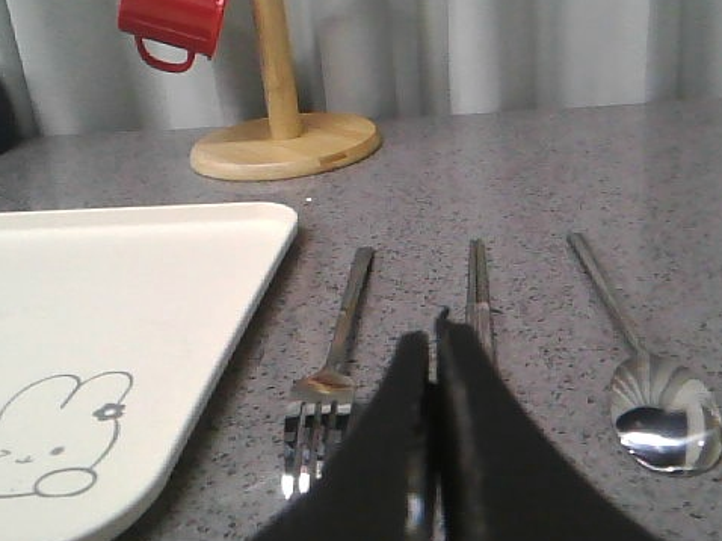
**If the image is given a quarter turn counterclockwise, would the spoon at pixel (665,416) end up below or above the fork at pixel (323,395)?**
above

**To centre the tray at pixel (94,322) by extending the frame, which side should I extend, right or left?**
left

**If a crop mistakenly cut the part of the tray at pixel (94,322) out of the photo, which half was kept, right or left?**
right

**Using column numbers that increase to the right, is the column of the spoon at pixel (665,416) the smaller number compared with the fork at pixel (323,395)?**
no

